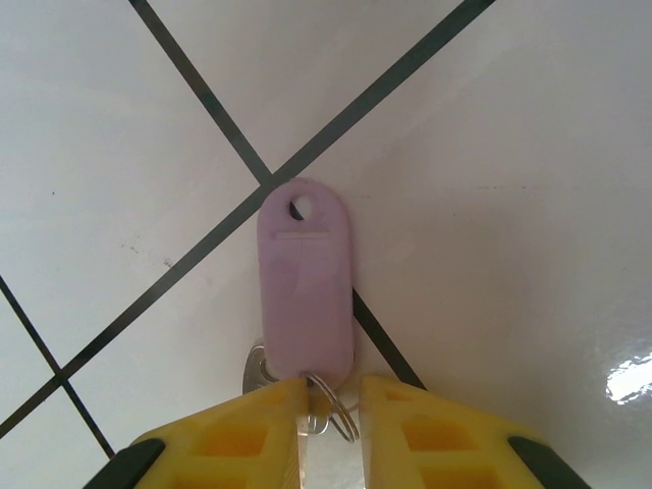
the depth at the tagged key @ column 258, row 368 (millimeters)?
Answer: 102
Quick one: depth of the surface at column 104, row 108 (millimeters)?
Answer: 107
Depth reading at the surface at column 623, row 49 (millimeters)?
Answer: 68
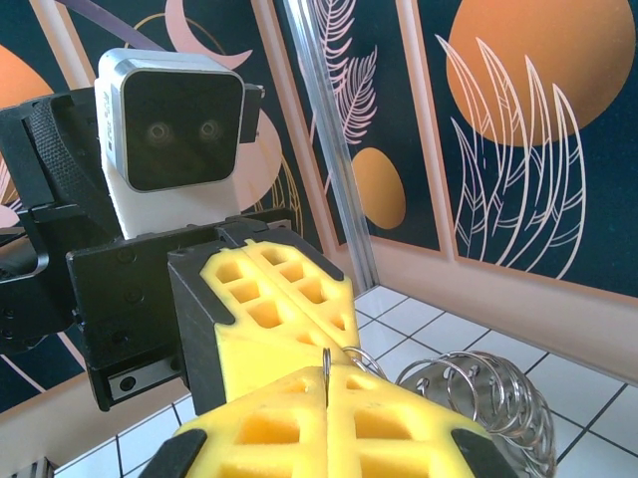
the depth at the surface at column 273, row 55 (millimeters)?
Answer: 773
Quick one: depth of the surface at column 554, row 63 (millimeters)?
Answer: 451
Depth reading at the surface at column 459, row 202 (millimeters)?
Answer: 655
